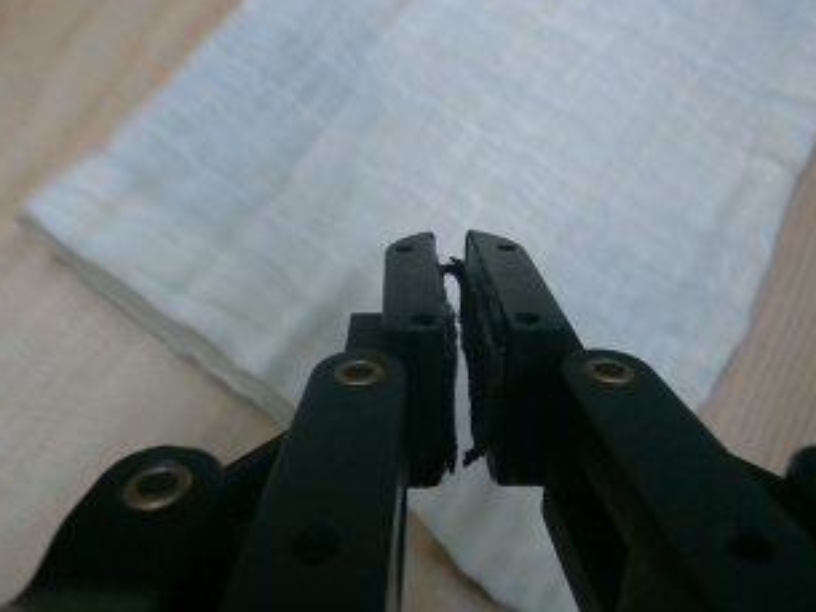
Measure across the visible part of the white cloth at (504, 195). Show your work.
True size ≈ 19.6 cm
Endpoints: (36, 195), (787, 195)
Size in pixels = 787 - 36 = 751 px
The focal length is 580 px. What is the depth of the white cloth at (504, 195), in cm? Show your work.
Depth = focal length * true size / size in pixels = 580 * 19.6 / 751 = 15.1 cm
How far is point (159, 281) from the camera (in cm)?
12.8
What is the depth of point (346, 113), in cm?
15.1
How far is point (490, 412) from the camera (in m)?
0.08
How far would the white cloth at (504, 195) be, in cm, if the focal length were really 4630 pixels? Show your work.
Depth = focal length * true size / size in pixels = 4630 * 19.6 / 751 = 120.8 cm
